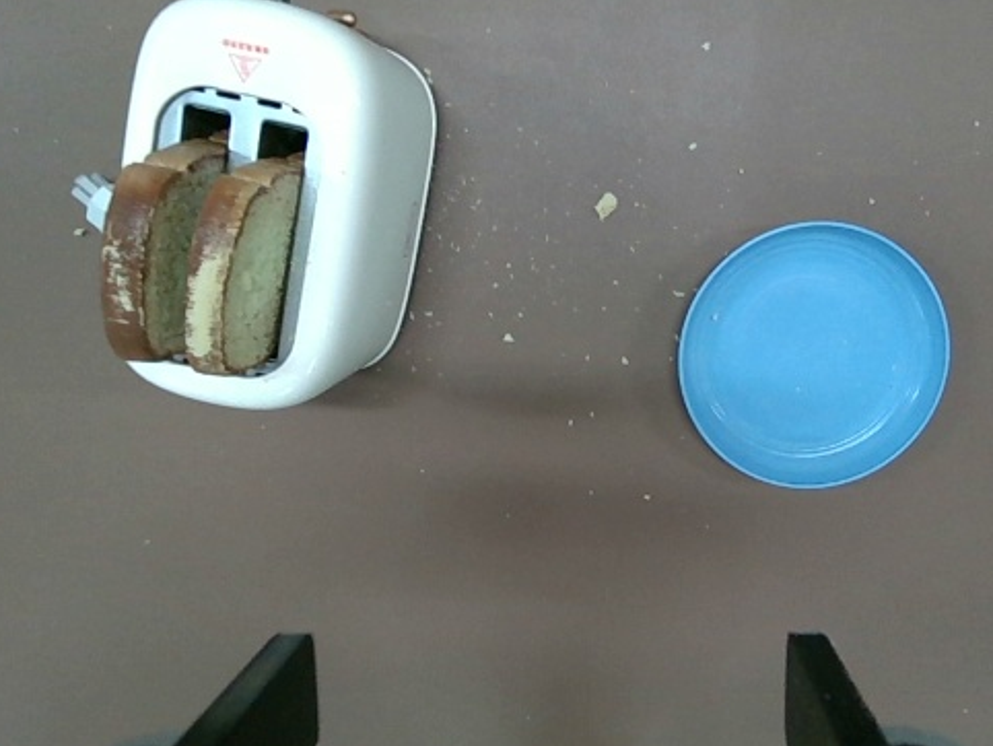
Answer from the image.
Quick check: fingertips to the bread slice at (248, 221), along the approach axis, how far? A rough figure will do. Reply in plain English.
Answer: The remaining forward travel before the fingers are even with the bread slice at (248, 221) is 9 in.
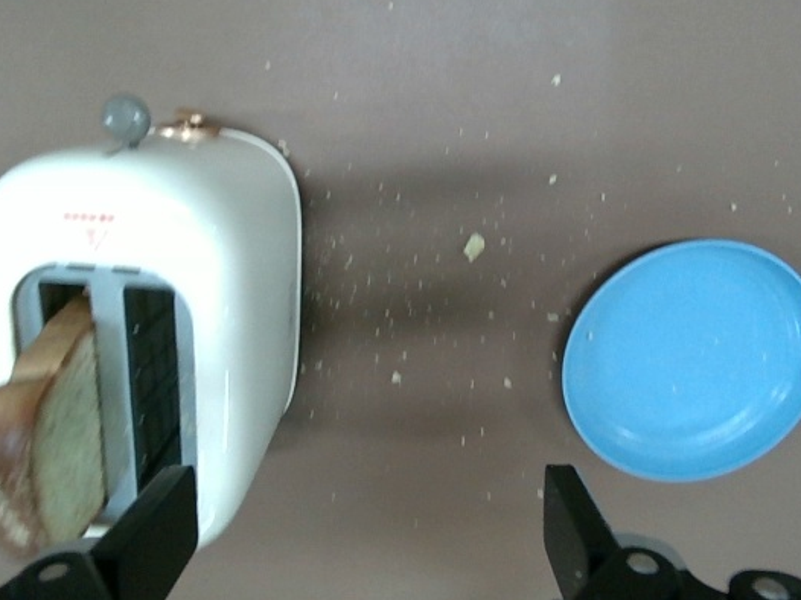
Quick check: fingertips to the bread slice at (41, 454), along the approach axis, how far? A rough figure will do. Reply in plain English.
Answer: The remaining forward travel before the fingers are even with the bread slice at (41, 454) is 3 in.
